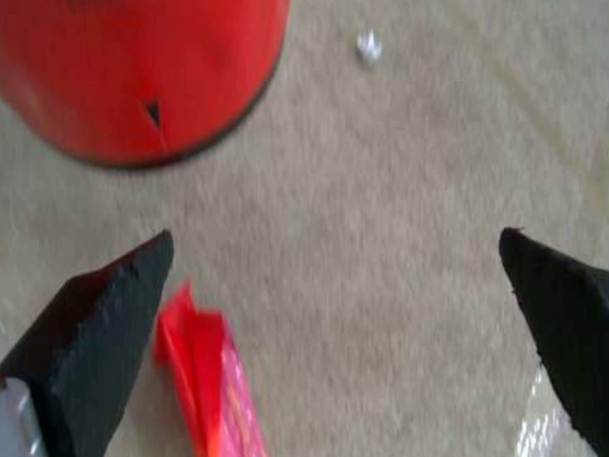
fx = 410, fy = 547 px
I'm trying to figure out if the floor near x=371, y=198 or the wrapper near x=218, y=405 is closer to the camera. Which?

The wrapper.

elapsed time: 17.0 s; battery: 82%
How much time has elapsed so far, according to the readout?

The elapsed time is 17.0 s.

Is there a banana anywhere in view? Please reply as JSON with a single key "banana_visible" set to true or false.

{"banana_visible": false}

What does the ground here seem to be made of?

It looks like concrete or a similar rough stone-like material.

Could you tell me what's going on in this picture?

The camera looks down at a rough, greyish-tan floor between two dark gripper fingers. A rounded red object sits at the top left, and a crumpled red and pink item that looks like a wrapper lies near the left finger. A tiny shiny silvery bit is also on the ground near the top.

